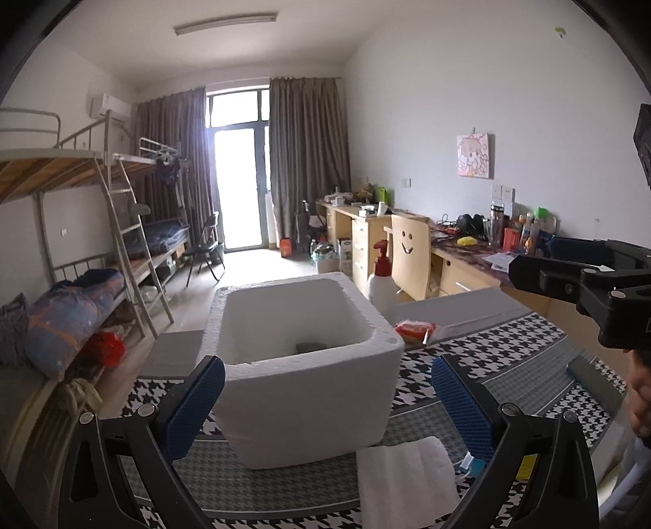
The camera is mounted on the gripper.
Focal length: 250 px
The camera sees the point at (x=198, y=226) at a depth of 10.7 feet.
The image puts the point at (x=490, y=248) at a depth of 3.5 feet.
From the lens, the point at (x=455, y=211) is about 5.3 feet away.
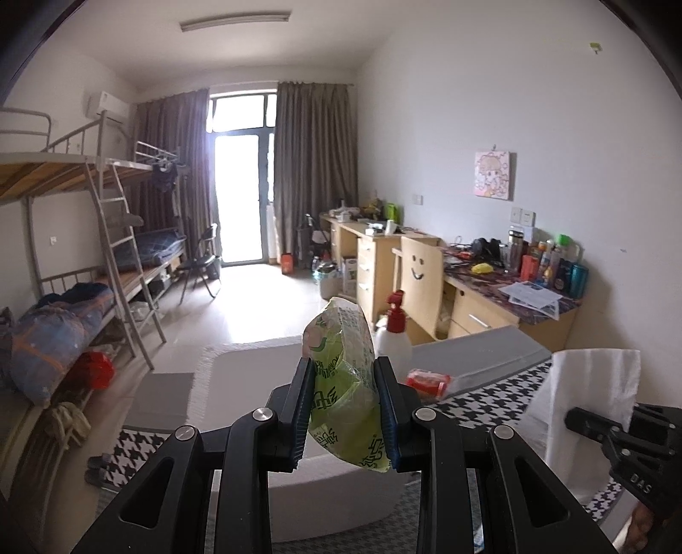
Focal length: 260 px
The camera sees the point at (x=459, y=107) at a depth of 4.5 feet.
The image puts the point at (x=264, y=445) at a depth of 0.2 feet.
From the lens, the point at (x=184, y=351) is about 5.6 feet away.
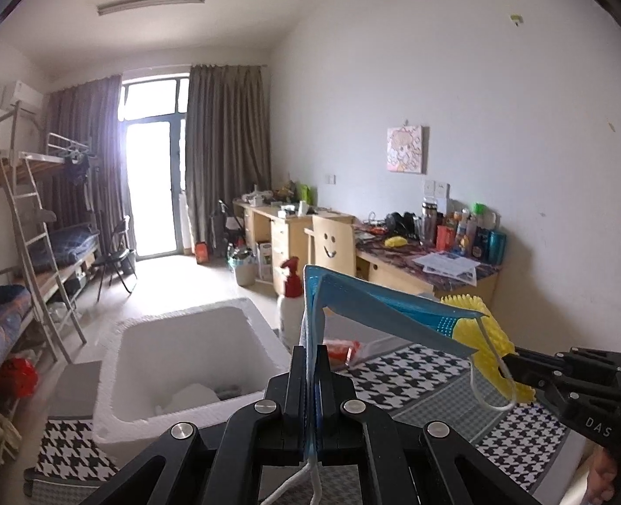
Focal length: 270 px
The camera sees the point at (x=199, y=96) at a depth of 9.9 feet.
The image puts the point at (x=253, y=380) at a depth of 1.0 feet.
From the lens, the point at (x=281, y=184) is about 11.3 feet away.
